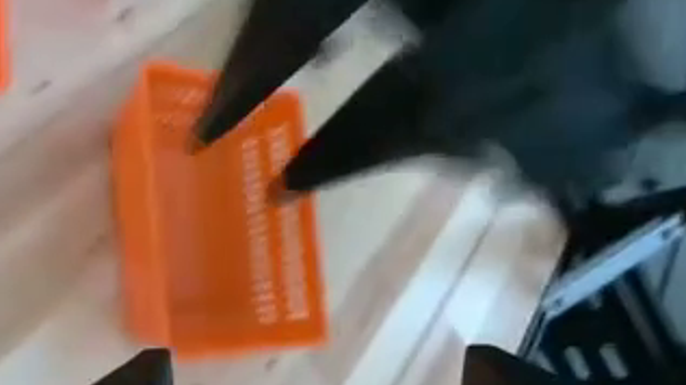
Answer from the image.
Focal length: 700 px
Q1. Of the surface at (314, 72) and the surface at (9, 189), which one is farther from the camera?
(A) the surface at (314, 72)
(B) the surface at (9, 189)
A1. A

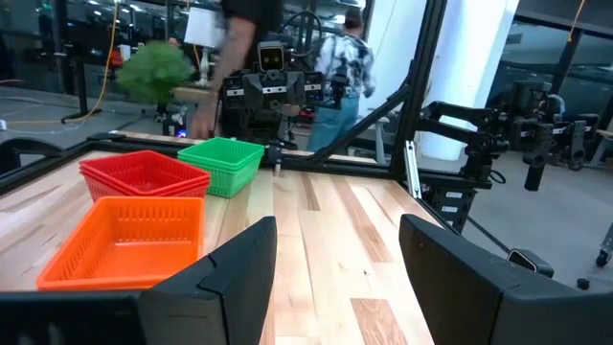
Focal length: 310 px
Q2. Of the surface at (260, 276) and the surface at (319, 161), which one is farther from the camera?
(A) the surface at (260, 276)
(B) the surface at (319, 161)
A2. B

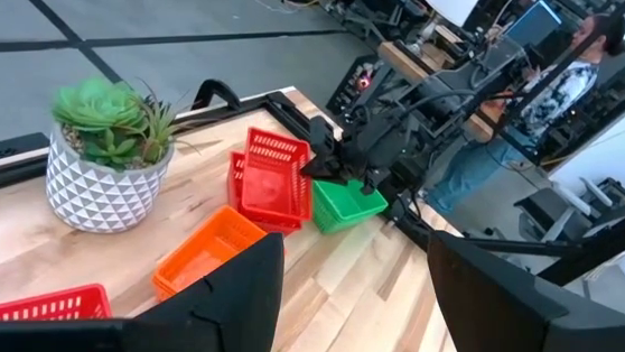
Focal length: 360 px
Q3. Of the surface at (588, 270) and the surface at (286, 218), which one is farther from the camera?
(A) the surface at (588, 270)
(B) the surface at (286, 218)
A3. A

